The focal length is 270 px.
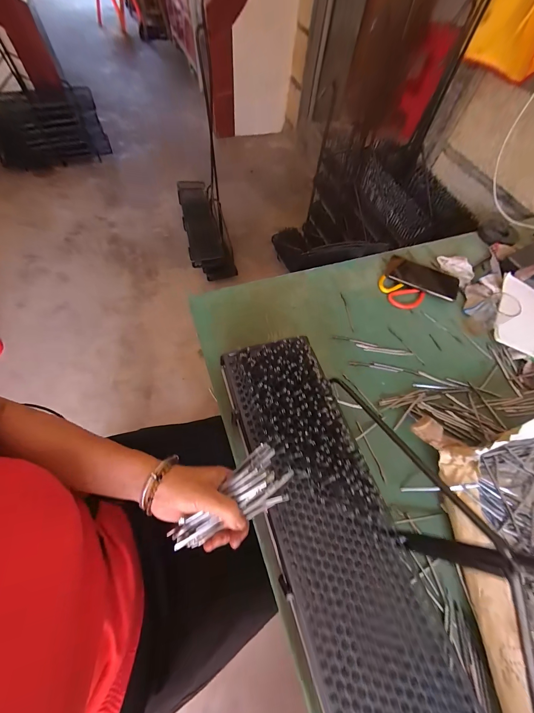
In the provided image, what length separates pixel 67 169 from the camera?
1.658 m

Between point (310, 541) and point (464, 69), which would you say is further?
point (464, 69)

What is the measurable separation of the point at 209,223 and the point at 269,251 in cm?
43.1

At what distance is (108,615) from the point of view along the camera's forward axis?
29.3 cm

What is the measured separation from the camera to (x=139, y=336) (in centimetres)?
125.8

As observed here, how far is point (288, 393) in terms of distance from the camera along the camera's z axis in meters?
0.358

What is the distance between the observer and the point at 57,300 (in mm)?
1351

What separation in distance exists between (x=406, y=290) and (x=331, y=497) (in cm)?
50.7

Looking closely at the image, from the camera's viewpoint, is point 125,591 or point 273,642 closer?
point 125,591

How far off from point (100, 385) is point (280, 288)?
92.6 centimetres

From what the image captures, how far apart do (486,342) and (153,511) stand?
691 mm

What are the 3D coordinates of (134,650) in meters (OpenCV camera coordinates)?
(-0.151, 0.334, 0.306)

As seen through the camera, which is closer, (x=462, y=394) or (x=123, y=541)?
(x=123, y=541)

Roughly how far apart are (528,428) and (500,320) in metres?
0.229

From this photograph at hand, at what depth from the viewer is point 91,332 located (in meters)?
1.267

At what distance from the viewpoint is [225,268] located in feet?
4.113

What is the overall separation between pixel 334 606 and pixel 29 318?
1.643 m

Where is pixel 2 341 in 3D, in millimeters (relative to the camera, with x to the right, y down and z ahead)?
(-1193, -68, 1215)

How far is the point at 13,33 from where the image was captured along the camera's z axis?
143.3 cm

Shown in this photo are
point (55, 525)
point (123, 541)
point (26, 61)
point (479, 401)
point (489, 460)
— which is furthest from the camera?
point (26, 61)

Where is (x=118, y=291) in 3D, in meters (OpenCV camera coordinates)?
(-0.753, -0.326, 1.364)

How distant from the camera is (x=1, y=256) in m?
1.523

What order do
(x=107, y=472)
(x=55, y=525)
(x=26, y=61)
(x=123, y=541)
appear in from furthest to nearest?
(x=26, y=61), (x=123, y=541), (x=107, y=472), (x=55, y=525)
